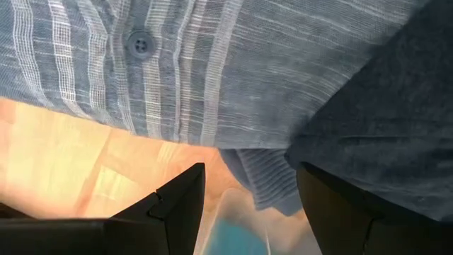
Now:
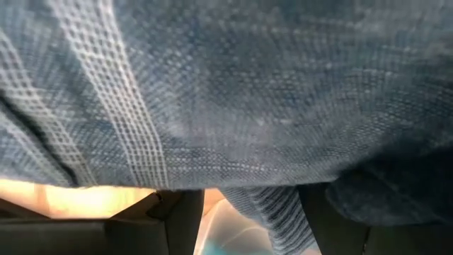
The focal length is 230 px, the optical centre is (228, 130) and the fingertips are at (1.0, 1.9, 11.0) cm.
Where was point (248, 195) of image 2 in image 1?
[242, 162]
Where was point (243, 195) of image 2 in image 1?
[239, 162]
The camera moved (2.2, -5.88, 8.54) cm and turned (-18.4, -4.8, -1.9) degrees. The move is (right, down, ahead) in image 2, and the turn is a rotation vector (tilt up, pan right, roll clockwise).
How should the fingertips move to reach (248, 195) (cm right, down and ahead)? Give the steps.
Match in image 1: (242, 162)
Lens distortion: small
Without the rotation = (242, 162) rotated by (18.4, 4.8, 1.9) degrees = (262, 88)
Disparity in y = 88 - 195 = -107 px
Pixels from centre = 88 - 130 = -42 px
Depth = (focal length × move down - pixels from centre × move ahead) / disparity = (230 × (-5.88) - (-42) × 8.54) / (-107) = (-1352.4 - (-358.68)) / (-107) = -993.72 / (-107) = 9.3 cm
Right of the camera = (x - centre x) × depth / focal length = (248 - 228) × 9.3 / 230 = 0.8 cm
Down from the camera = (y - centre y) × depth / focal length = (195 - 130) × 9.3 / 230 = 2.6 cm
Offset = (right, down, depth) - fingertips = (0.8, 2.6, 9.3) - (1.0, 1.9, 11.0) = (-0.2, 0.7, -1.7) cm
Would closing now pinch that exact spot? yes
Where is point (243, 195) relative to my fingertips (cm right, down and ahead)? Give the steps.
Match in image 1: (239, 162)
Lens distortion: small
Without the rotation = (239, 162) rotated by (18.4, 4.8, 1.9) degrees = (259, 88)
Disparity in y = 88 - 195 = -107 px
Pixels from centre = 88 - 130 = -42 px
Depth = (focal length × move down - pixels from centre × move ahead) / disparity = (230 × (-5.88) - (-42) × 8.54) / (-107) = (-1352.4 - (-358.68)) / (-107) = -993.72 / (-107) = 9.3 cm
Right of the camera = (x - centre x) × depth / focal length = (243 - 228) × 9.3 / 230 = 0.6 cm
Down from the camera = (y - centre y) × depth / focal length = (195 - 130) × 9.3 / 230 = 2.6 cm
Offset = (right, down, depth) - fingertips = (0.6, 2.6, 9.3) - (1.0, 1.9, 11.0) = (-0.4, 0.7, -1.7) cm
Would closing now pinch that exact spot? yes
